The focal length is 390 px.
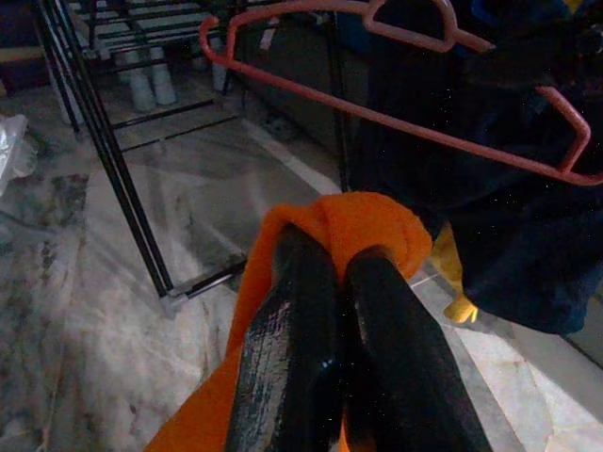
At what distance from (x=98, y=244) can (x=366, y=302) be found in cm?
104.7

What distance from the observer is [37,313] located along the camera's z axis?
2.710 feet

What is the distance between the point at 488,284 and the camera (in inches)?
20.87

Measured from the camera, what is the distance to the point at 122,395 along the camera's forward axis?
0.736 meters

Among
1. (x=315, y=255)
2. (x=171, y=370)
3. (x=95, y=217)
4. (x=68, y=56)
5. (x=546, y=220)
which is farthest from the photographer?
(x=95, y=217)

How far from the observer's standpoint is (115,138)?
0.675 metres

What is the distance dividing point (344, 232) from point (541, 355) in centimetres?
103.9

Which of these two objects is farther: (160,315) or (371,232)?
(160,315)

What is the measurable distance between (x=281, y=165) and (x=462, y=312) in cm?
69.5

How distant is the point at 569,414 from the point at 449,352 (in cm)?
99.8

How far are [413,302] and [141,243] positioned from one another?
768 millimetres

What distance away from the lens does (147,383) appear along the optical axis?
2.477ft

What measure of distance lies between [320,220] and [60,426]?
840 mm

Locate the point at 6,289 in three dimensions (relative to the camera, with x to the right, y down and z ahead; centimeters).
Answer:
(-67.6, 14.6, 85.3)

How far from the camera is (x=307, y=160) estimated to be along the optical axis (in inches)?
50.29

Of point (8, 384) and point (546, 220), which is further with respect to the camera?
point (8, 384)

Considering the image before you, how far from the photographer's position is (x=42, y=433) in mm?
682

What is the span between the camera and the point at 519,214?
44.9 centimetres

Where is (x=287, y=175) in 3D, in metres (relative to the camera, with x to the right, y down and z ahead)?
(-0.056, -0.157, 1.216)

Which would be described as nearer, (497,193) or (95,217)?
(497,193)

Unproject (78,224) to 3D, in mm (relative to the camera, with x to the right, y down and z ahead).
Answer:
(-597, -1, 996)

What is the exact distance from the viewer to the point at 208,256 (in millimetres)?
972

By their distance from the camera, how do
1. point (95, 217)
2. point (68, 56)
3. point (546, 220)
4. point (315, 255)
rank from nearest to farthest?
1. point (315, 255)
2. point (546, 220)
3. point (68, 56)
4. point (95, 217)
